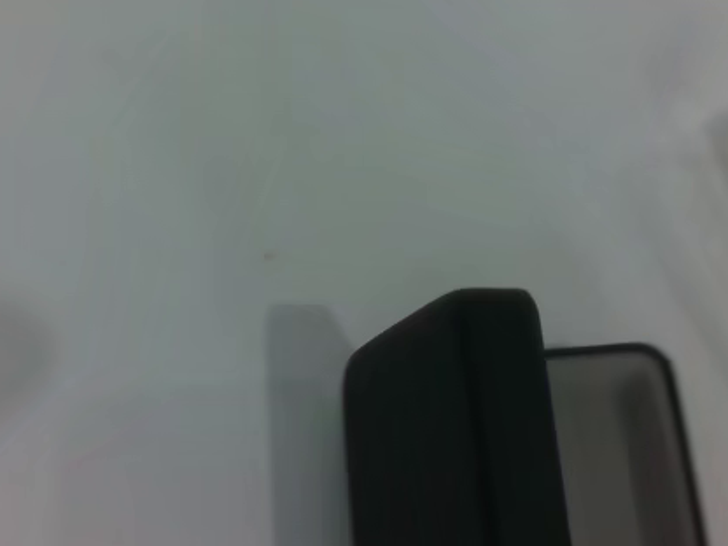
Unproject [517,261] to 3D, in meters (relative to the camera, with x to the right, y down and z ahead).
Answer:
(0.042, -0.003, 0.298)

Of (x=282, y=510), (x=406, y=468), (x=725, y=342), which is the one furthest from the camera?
(x=725, y=342)

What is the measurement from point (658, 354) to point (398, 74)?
0.346 feet

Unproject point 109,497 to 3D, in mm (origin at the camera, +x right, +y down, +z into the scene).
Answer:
(-61, 54, 255)

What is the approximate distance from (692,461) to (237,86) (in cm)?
15.7

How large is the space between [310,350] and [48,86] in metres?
0.101

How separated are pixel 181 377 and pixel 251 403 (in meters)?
0.019

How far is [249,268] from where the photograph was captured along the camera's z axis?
0.280m

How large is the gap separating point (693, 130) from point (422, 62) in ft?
0.271

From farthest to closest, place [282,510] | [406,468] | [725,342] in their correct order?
1. [725,342]
2. [282,510]
3. [406,468]

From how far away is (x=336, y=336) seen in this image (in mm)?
280

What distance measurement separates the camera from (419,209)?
0.972 feet

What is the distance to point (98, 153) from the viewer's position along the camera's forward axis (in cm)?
28.0

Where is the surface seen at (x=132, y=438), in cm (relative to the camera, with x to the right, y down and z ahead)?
(-5.7, 4.1, 26.1)

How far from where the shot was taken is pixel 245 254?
0.281 m

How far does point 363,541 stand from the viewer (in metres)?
0.247

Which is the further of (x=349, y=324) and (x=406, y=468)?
(x=349, y=324)

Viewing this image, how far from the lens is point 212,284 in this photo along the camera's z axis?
277 mm

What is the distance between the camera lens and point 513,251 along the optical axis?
11.75 inches

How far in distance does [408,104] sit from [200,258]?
7.6 cm

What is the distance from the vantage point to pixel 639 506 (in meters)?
0.279

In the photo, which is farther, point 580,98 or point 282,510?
point 580,98

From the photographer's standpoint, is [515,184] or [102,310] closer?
[102,310]
